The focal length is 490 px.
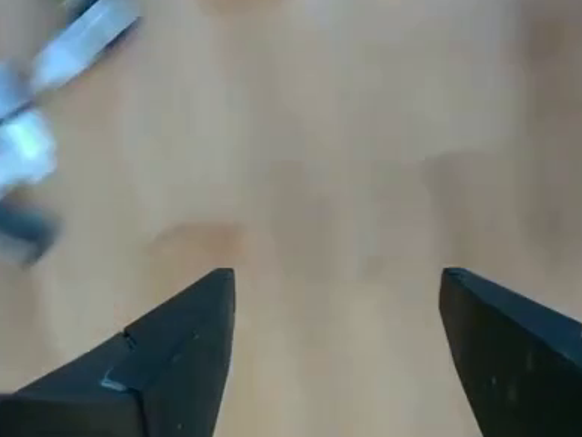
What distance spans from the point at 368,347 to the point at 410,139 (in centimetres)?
9.7

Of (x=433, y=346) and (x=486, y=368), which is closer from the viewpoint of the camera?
(x=486, y=368)

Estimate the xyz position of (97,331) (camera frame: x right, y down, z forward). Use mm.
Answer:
(-86, 50, 220)

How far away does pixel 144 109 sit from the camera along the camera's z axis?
216mm

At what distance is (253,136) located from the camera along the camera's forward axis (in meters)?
0.22

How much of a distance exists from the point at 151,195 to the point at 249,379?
3.69 inches

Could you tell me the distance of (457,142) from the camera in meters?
0.22

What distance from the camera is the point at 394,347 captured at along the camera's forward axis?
8.76 inches

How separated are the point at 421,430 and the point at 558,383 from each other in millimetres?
176

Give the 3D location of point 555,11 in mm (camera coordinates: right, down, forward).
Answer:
(122, -95, 217)

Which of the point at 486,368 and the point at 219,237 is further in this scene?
the point at 219,237

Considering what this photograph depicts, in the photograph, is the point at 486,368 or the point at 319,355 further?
the point at 319,355

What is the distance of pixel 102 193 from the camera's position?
0.22 metres

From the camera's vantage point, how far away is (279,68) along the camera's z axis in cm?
21.6

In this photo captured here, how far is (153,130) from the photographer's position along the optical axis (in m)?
0.22

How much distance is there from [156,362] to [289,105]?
0.17 meters

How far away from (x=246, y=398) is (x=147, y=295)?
0.212 ft

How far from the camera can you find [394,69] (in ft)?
0.71

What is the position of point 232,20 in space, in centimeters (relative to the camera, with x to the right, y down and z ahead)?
(-2.6, -8.8, 21.5)

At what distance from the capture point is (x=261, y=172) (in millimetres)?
218

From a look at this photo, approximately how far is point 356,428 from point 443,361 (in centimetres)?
5.1
